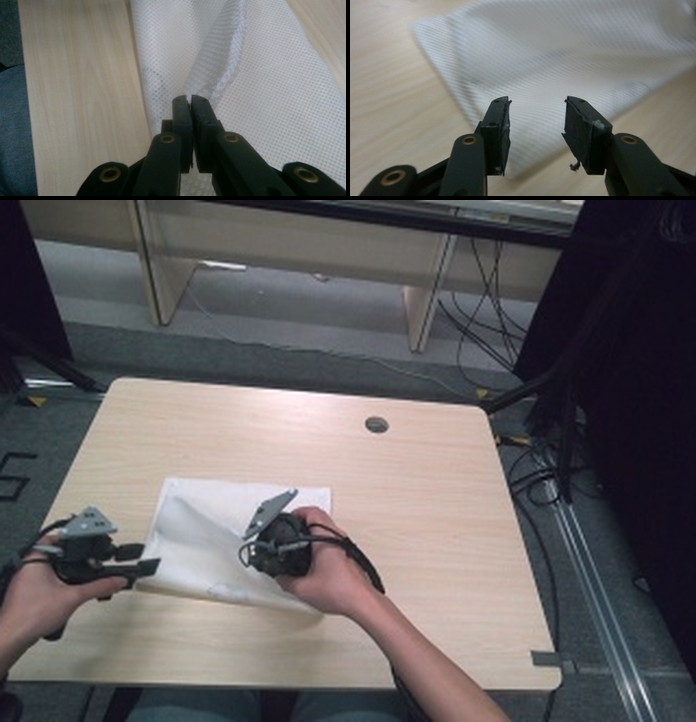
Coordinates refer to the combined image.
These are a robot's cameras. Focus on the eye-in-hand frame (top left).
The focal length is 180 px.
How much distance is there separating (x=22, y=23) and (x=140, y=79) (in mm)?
150

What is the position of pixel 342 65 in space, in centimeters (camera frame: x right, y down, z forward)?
(21.5, -4.1, 22.2)

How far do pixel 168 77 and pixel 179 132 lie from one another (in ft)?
0.399

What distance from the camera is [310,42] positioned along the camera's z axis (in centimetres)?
22.9

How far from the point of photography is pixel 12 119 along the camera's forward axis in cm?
22.0

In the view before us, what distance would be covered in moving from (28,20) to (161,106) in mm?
183

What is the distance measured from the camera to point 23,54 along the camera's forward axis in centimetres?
19.0

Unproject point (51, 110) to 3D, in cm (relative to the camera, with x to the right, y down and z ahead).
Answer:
(-12.2, 1.2, 17.8)

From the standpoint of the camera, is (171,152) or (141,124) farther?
(141,124)

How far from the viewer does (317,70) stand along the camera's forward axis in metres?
0.214

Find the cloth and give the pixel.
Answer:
[229,57]

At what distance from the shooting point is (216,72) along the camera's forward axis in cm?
16.1

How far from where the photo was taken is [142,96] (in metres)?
0.191

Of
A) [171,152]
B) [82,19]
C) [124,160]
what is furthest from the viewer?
[82,19]

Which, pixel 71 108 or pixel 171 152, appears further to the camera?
pixel 71 108

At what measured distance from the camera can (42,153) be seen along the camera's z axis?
0.167 m

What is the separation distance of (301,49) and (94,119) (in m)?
0.260

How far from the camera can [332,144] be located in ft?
0.627

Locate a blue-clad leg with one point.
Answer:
(14,131)
